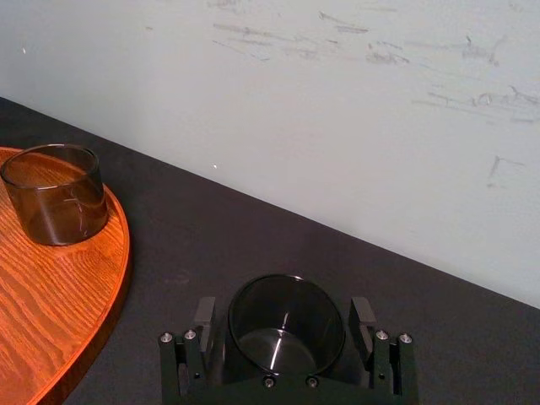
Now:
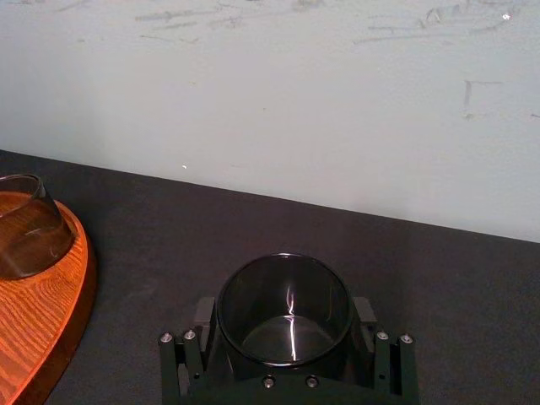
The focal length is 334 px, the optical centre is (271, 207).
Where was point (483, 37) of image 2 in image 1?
[520, 126]
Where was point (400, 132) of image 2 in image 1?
[428, 184]
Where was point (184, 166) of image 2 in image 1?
[214, 166]
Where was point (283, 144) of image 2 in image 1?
[319, 169]
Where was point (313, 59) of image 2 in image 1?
[371, 105]
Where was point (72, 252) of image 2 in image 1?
[107, 230]
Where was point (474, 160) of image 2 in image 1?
[485, 222]
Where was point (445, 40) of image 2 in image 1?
[489, 120]
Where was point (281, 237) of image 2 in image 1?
[304, 253]
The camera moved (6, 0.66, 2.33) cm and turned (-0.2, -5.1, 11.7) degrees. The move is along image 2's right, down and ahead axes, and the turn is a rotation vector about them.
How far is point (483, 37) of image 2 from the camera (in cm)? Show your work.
In image 1: (520, 126)
Lens distortion: small
Corrected for the turn = (520, 126) rotated by (0.2, 5.1, -11.7) degrees = (546, 63)
Disparity in x = 546 - 483 = 63 px
Pixels from centre = 546 - 271 = 275 px
Depth = (focal length * move right - pixels from centre * move ahead) / disparity = (334 * 6 - 275 * 2.33) / 63 = (2004 - 640.75) / 63 = 1363.25 / 63 = 21.6 cm
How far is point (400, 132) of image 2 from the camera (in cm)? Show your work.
In image 1: (428, 184)
Lens distortion: small
Corrected for the turn = (428, 184) rotated by (0.2, 5.1, -11.7) degrees = (457, 146)
Disparity in x = 457 - 400 = 57 px
Pixels from centre = 457 - 271 = 186 px
Depth = (focal length * move right - pixels from centre * move ahead) / disparity = (334 * 6 - 186 * 2.33) / 57 = (2004 - 433.38) / 57 = 1570.62 / 57 = 27.6 cm
